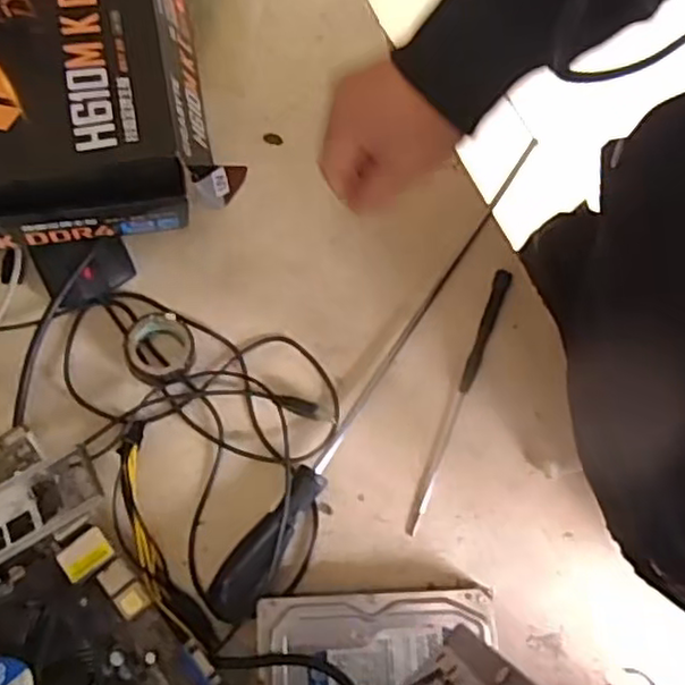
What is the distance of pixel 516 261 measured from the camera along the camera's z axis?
1.755ft

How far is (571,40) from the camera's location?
0.379 metres

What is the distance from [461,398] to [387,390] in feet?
0.167

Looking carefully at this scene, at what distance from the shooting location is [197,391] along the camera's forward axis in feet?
1.638

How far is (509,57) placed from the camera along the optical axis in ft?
1.269

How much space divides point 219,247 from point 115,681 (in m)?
0.276

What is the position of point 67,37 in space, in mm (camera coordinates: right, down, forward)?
(-163, -181, 428)

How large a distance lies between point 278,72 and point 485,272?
8.54 inches

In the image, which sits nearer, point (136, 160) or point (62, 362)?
point (136, 160)

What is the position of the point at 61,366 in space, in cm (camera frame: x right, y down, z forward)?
(-18.8, 1.6, 49.9)

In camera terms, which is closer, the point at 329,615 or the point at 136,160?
the point at 136,160

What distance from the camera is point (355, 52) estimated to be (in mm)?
563

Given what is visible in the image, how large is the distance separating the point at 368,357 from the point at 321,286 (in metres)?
0.060

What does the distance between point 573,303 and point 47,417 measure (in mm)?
342

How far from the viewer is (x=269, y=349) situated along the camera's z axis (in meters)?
0.515

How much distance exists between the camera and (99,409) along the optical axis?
19.70 inches

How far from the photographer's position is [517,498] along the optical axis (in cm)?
50.8

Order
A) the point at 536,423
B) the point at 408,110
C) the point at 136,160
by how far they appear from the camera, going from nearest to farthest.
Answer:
the point at 408,110 < the point at 136,160 < the point at 536,423

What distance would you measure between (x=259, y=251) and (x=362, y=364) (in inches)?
4.28

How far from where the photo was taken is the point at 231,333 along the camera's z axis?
514mm

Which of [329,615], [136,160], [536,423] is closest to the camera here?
[136,160]

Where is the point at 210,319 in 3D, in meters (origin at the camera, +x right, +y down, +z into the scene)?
(-0.091, -0.017, 0.513)

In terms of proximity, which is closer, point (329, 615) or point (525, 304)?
point (329, 615)
